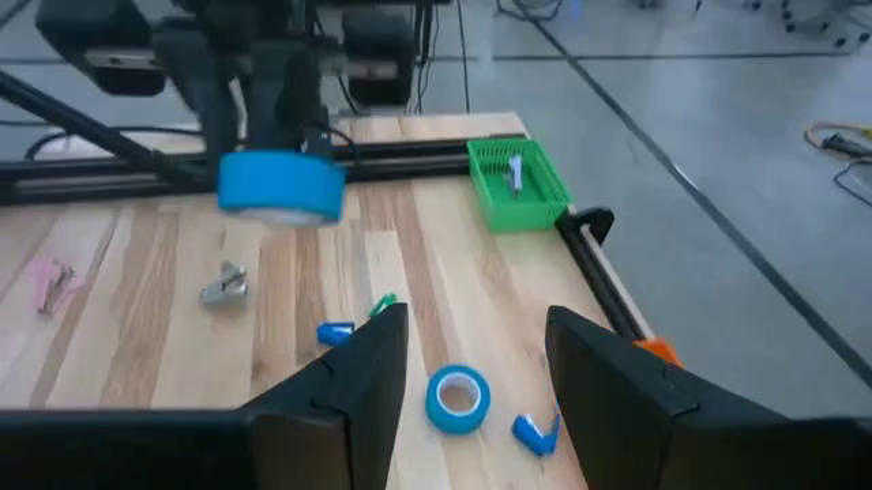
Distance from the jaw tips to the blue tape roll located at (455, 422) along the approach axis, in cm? 22.7
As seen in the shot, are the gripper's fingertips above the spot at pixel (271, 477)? yes
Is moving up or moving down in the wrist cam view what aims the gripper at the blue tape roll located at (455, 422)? down
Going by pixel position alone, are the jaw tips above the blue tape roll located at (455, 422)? yes
